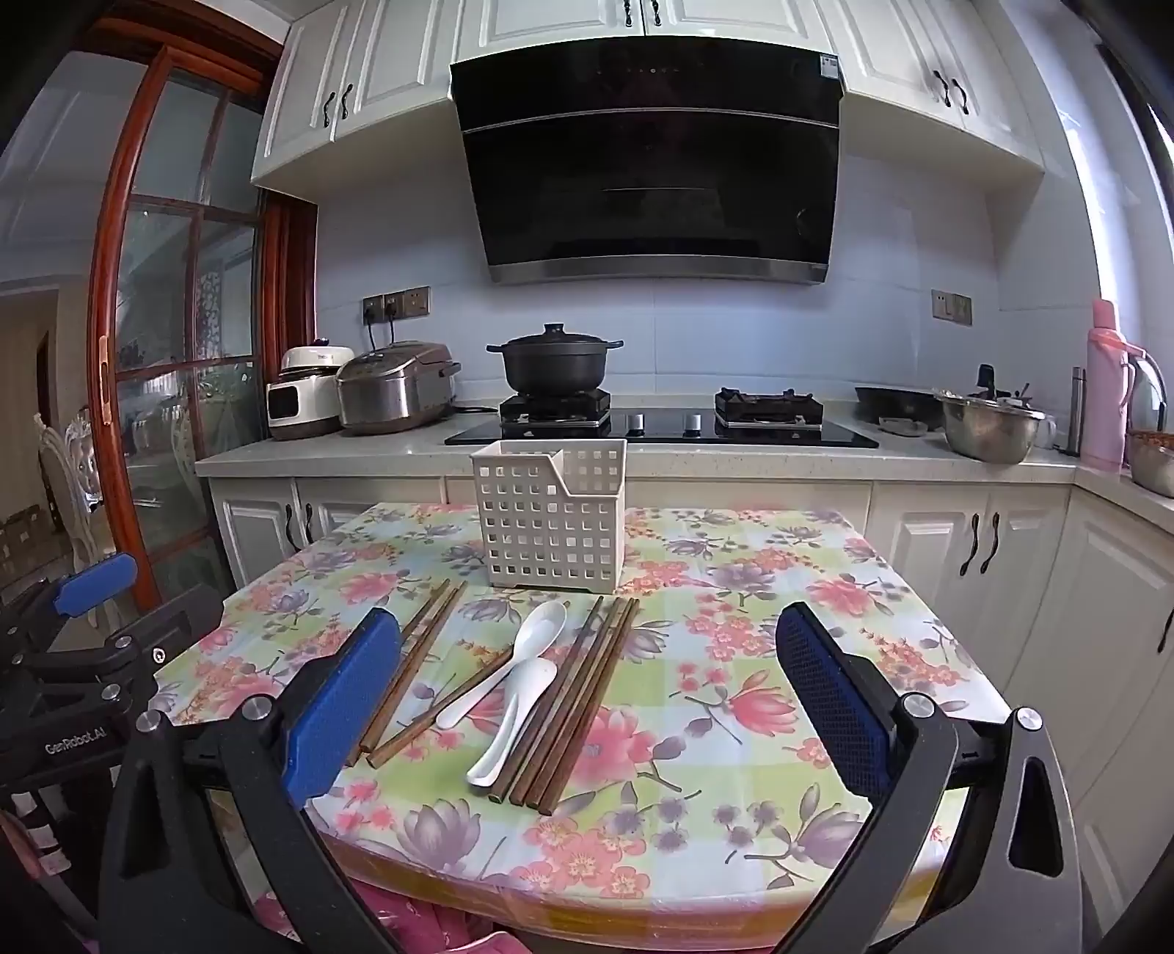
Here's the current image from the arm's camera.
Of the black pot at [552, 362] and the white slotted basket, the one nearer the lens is the white slotted basket.
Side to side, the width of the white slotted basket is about 6 inches.
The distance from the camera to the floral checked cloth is 8 inches.
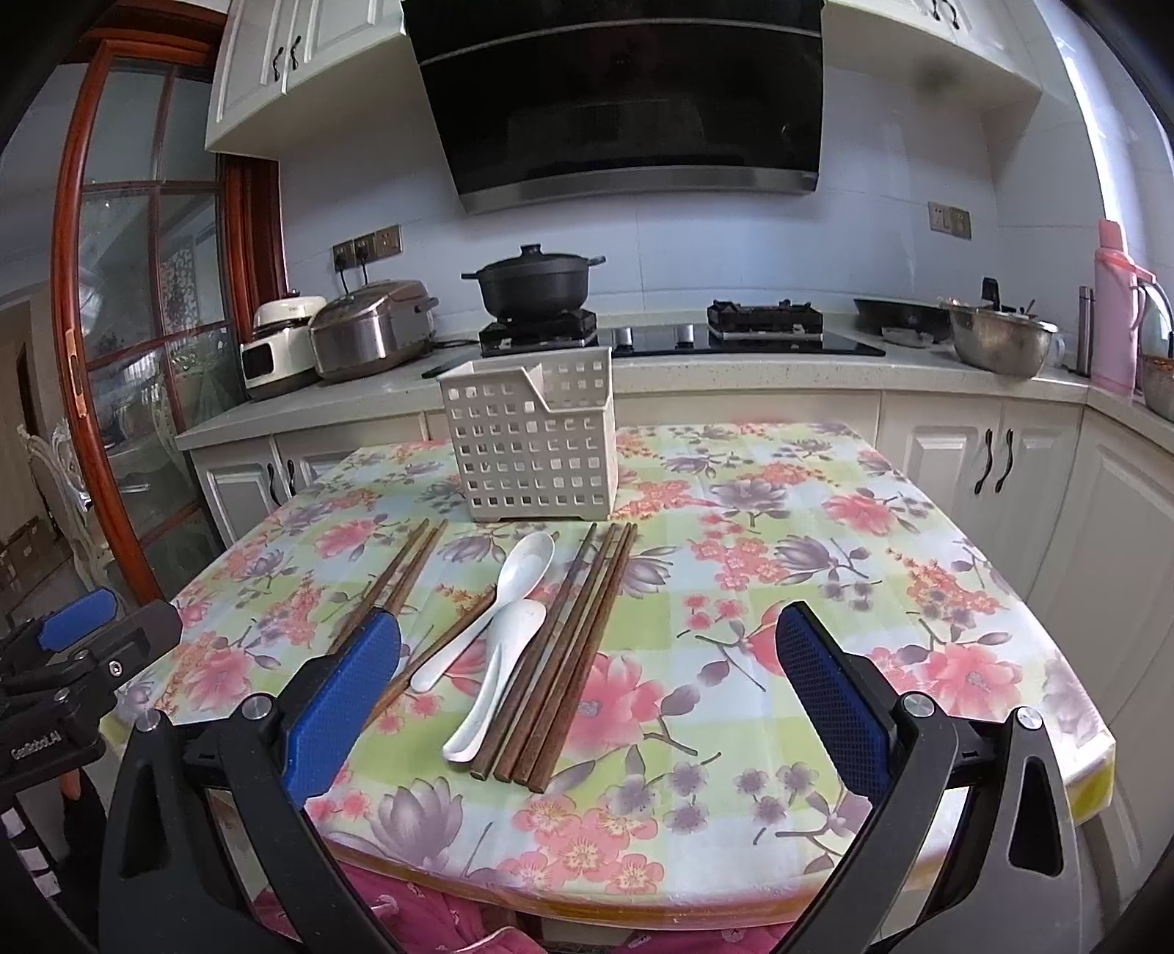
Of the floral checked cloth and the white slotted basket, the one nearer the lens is the floral checked cloth.
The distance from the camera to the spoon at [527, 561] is 14 inches.
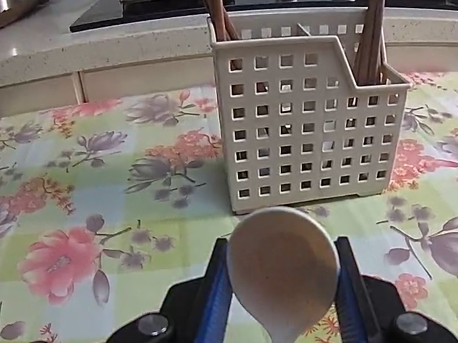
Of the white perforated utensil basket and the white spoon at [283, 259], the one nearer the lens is the white spoon.
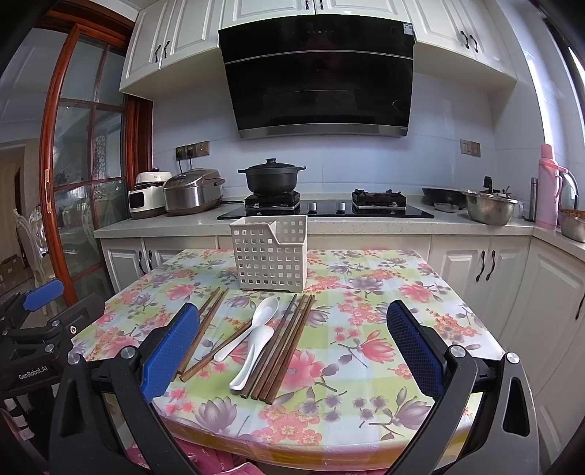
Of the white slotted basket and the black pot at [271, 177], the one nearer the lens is the white slotted basket.
